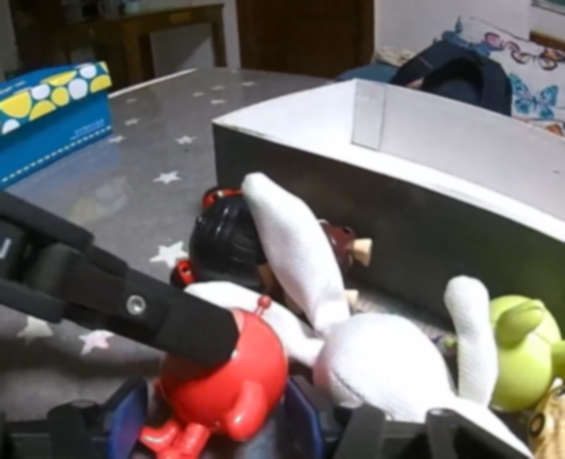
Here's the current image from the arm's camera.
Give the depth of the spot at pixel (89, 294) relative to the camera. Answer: It's about 10.4 cm away.
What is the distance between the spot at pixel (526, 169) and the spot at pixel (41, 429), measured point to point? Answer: 36.9 cm or so.
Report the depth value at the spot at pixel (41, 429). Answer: 7.4 cm, roughly.
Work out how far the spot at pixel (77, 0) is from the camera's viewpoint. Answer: 333.7 cm from the camera.
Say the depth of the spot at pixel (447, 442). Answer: Maybe 7.4 cm.
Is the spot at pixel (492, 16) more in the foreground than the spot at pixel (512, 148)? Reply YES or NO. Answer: NO.
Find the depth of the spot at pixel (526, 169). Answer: 31.4 cm from the camera.
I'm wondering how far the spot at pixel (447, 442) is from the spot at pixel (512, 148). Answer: About 31.4 cm apart.
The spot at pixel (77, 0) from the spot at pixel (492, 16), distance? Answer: About 360.3 cm, straight-line.
